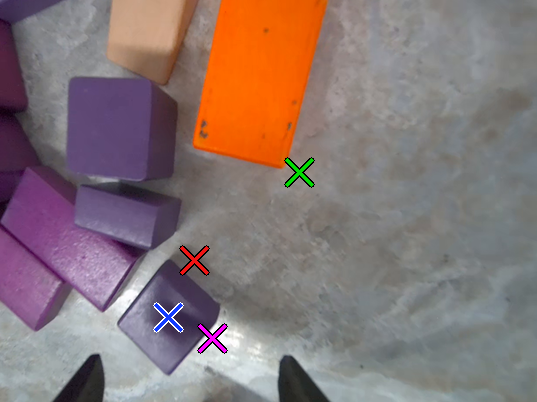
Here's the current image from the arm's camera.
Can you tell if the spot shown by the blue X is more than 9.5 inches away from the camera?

No.

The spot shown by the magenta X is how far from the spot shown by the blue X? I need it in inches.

The real-world distance between the spot shown by the blue X and the spot shown by the magenta X is approximately 1.1 inches.

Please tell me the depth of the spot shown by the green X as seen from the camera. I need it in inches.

As far as I can tell, the spot shown by the green X is 4.6 inches from the camera.

